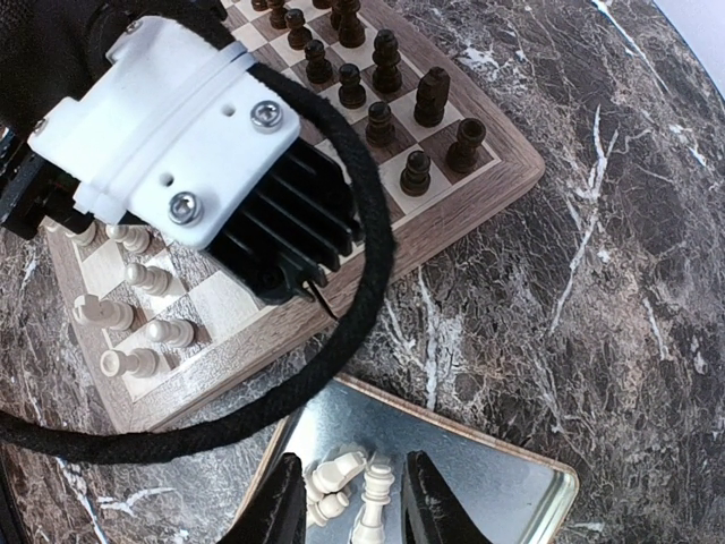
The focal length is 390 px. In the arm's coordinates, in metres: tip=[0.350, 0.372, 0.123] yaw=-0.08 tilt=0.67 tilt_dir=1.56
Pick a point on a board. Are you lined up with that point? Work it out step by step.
Board: at (242, 333)
Spot straight below the gripper: (365, 413)
Offset right in the image: about -0.059 m
Offset up in the image: about 0.041 m
Image right, in the arm's axes = (cos(yaw), sin(yaw)) = (cos(-0.08), sin(-0.08)) = (0.997, -0.080)
Image up, in the arm's axes = (-sin(yaw), cos(yaw)) = (0.080, 0.997)
Move = offset right * image right + offset up * image up = -0.059 * (0.997, -0.080) + 0.041 * (0.080, 0.997) = (-0.056, 0.046) m
New position = tip + move = (0.350, 0.372) + (-0.056, 0.046) = (0.294, 0.418) m
Length of the move = sqrt((-0.056)^2 + 0.046^2) = 0.072 m
Lined up (within 0.02 m)? 0.072 >= 0.02, so no
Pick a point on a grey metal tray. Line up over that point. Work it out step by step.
Grey metal tray: at (517, 493)
Spot straight below the gripper: (365, 413)
Offset right in the image: about 0.087 m
Offset up in the image: about -0.053 m
Image right, in the arm's axes = (cos(yaw), sin(yaw)) = (cos(-0.08), sin(-0.08)) = (0.997, -0.080)
Image up, in the arm's axes = (-sin(yaw), cos(yaw)) = (0.080, 0.997)
Move = offset right * image right + offset up * image up = 0.087 * (0.997, -0.080) + (-0.053) * (0.080, 0.997) = (0.082, -0.060) m
New position = tip + move = (0.350, 0.372) + (0.082, -0.060) = (0.432, 0.312) m
Length of the move = sqrt(0.082^2 + (-0.060)^2) = 0.102 m
Lined up before the move (within 0.02 m)? 0.102 >= 0.02, so no
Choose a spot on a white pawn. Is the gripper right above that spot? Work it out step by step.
White pawn: at (175, 333)
Spot straight below the gripper: (365, 413)
Offset right in the image: about -0.091 m
Offset up in the image: about 0.040 m
Image right, in the arm's axes = (cos(yaw), sin(yaw)) = (cos(-0.08), sin(-0.08)) = (0.997, -0.080)
Image up, in the arm's axes = (-sin(yaw), cos(yaw)) = (0.080, 0.997)
Move = offset right * image right + offset up * image up = -0.091 * (0.997, -0.080) + 0.040 * (0.080, 0.997) = (-0.088, 0.047) m
New position = tip + move = (0.350, 0.372) + (-0.088, 0.047) = (0.262, 0.419) m
Length of the move = sqrt((-0.088)^2 + 0.047^2) = 0.100 m
Lined up (within 0.02 m)? 0.100 >= 0.02, so no
